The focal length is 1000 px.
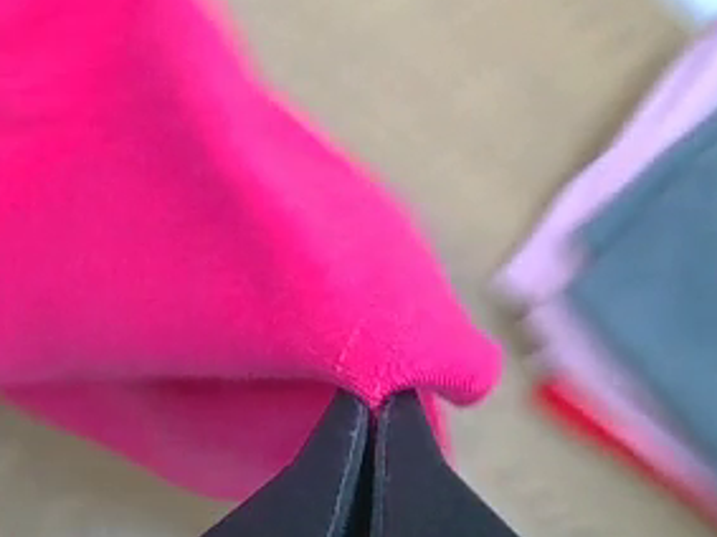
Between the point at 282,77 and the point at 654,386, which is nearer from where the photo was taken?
the point at 654,386

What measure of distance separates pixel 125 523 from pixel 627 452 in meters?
0.250

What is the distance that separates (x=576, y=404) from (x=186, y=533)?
200 millimetres

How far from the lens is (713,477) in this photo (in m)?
0.487

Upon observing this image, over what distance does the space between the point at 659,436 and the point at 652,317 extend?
2.45 inches

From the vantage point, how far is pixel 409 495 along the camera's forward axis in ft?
0.322

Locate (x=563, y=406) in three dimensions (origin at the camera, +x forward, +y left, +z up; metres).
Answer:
(0.502, -0.105, -0.070)

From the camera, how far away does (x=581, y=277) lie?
1.583 feet

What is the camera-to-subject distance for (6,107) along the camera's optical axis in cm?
21.7

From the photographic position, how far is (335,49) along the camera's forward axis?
524 mm

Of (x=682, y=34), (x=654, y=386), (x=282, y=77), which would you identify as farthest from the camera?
(x=682, y=34)

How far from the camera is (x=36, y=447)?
0.444 metres

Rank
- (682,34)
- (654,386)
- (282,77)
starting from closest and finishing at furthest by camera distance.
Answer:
1. (654,386)
2. (282,77)
3. (682,34)

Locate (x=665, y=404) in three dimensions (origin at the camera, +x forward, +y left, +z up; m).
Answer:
(0.477, -0.150, -0.066)

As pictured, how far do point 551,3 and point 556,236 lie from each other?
0.484 feet

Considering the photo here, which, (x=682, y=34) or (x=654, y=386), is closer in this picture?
(x=654, y=386)

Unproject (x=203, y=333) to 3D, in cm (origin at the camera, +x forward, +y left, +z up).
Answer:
(16.8, 2.6, -1.1)

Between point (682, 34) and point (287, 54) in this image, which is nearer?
point (287, 54)

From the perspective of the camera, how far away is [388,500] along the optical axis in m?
0.097

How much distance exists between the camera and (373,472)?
10.9 centimetres

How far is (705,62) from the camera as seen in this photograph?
520 mm

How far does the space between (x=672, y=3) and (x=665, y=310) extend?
0.213 m

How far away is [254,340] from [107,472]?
0.313 metres
